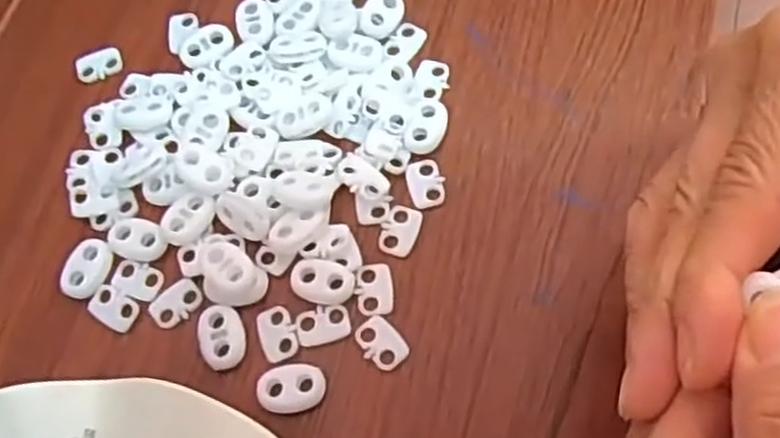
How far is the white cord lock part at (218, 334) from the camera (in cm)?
27.1
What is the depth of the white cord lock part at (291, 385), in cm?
26.1
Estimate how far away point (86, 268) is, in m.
0.283
